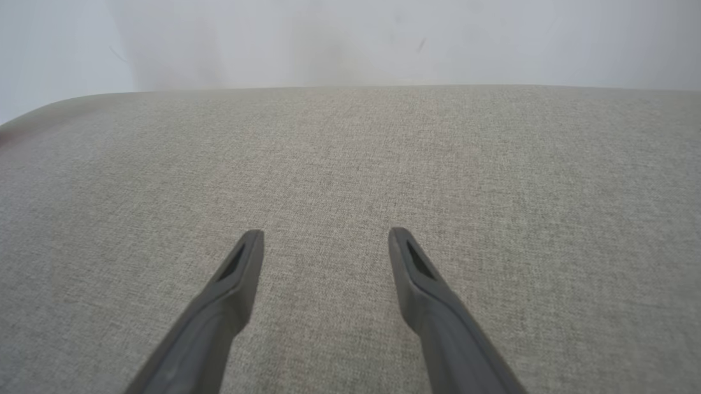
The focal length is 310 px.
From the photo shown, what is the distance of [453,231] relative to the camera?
143mm

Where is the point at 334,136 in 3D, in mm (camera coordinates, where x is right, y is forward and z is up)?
(-11, 224, 42)

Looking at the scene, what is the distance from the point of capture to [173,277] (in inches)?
5.44

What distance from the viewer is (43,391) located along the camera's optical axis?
10.4 centimetres

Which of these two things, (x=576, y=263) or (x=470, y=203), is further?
(x=470, y=203)

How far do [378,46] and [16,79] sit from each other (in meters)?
0.844

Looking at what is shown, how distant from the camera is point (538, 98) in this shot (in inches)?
9.73

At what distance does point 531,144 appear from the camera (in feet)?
0.632

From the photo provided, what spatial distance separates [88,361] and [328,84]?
0.470 meters

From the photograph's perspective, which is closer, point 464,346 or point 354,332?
point 464,346

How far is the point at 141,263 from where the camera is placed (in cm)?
14.6

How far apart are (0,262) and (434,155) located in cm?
25.9

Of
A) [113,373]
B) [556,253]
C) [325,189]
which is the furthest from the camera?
[325,189]

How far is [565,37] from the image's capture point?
39.1cm

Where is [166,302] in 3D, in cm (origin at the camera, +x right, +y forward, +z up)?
(-8.0, 12.7, -4.5)

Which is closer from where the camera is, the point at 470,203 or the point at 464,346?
the point at 464,346

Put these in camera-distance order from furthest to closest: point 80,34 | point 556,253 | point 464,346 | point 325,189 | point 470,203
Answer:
point 80,34 → point 325,189 → point 470,203 → point 556,253 → point 464,346

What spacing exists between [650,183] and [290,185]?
0.605ft

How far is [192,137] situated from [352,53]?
304 mm

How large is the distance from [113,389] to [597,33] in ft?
1.739

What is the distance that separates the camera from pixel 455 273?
12.5 cm

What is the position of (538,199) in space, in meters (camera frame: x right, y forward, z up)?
(0.090, 0.154, -0.001)

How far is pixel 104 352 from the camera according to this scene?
0.369 ft
